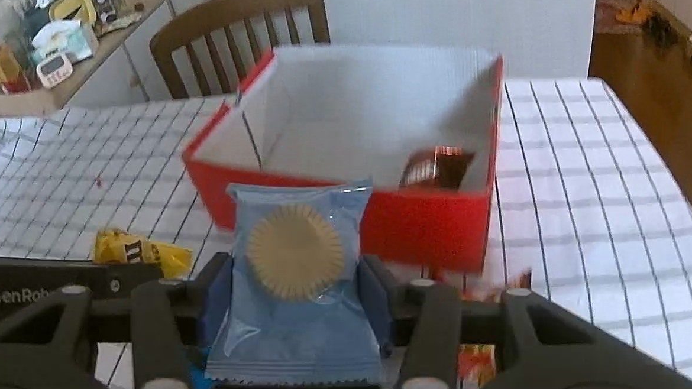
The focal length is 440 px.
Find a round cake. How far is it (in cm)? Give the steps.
Position in the image: (294, 266)
Opposite edges: (266, 215), (323, 290)
Apparent span = sqrt((323 - 266)**2 + (290 - 215)**2) = 94 px
Real span ~ 2.9 cm
Distance = focal length * real span / apparent span = 440 * 2.9 / 94 = 13.6 cm
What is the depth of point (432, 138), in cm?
50.2
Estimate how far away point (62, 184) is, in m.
0.609
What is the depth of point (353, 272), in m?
0.127
